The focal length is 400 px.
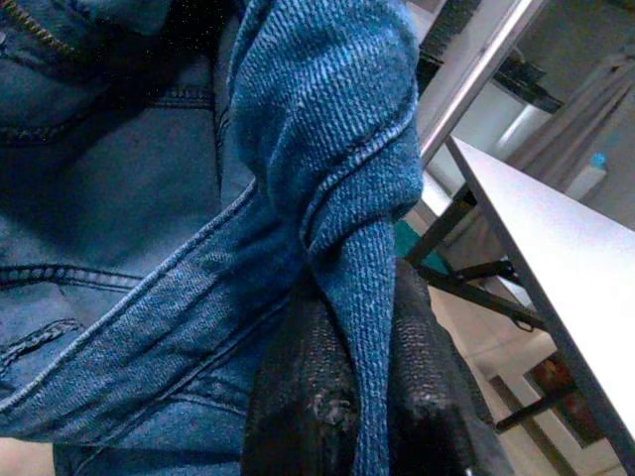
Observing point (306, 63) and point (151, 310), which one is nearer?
point (306, 63)

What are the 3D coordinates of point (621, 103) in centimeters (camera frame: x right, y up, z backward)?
(82.3, 35.3, -107.8)

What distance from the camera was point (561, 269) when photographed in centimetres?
45.8

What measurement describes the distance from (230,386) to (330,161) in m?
0.069

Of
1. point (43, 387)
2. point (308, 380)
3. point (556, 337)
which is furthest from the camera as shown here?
point (556, 337)

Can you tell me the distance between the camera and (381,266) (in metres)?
0.063

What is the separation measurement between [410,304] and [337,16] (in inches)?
1.91

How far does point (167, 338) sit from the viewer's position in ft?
0.327

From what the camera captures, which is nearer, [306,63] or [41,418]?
[306,63]

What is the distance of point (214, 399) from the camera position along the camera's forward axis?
0.104 metres

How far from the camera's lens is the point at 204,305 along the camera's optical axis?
10.1 centimetres

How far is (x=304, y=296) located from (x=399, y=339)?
18 millimetres

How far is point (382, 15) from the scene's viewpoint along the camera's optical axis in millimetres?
67

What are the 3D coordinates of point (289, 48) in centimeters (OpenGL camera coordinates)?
(-0.5, 3.0, -6.5)

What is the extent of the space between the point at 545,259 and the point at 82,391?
484 millimetres

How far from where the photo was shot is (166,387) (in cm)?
10.1

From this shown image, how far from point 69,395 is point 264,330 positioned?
4.8cm

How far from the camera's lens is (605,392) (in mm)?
297

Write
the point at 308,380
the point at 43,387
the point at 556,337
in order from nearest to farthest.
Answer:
1. the point at 308,380
2. the point at 43,387
3. the point at 556,337

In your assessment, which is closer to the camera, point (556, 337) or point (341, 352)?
point (341, 352)

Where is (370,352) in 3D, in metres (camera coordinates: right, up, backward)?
(0.008, -0.018, -0.061)

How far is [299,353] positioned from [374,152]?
0.034 m

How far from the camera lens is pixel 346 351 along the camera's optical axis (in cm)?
6.2
